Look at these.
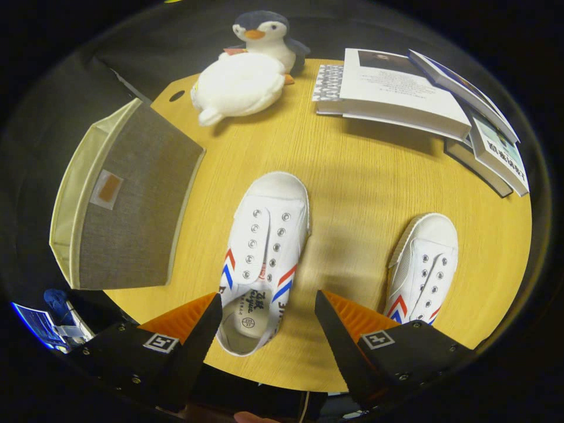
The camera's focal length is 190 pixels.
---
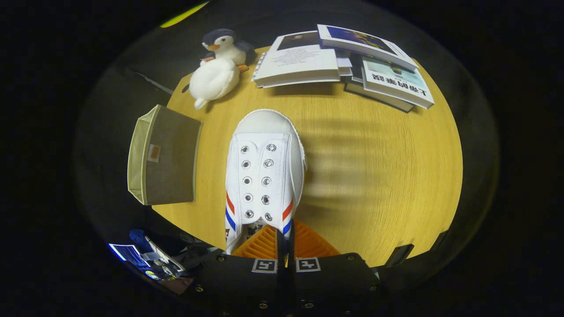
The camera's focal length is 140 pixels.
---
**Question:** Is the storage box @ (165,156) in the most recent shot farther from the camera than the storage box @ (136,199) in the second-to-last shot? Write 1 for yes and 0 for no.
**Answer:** 1

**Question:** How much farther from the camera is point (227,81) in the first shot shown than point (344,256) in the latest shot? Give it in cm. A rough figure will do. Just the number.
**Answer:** 15

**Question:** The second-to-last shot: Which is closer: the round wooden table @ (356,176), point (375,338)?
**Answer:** point (375,338)

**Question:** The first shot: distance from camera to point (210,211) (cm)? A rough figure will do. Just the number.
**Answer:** 28

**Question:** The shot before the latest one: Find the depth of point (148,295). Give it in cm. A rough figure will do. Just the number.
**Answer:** 26

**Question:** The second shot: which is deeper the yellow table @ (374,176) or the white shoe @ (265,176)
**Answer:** yellow table

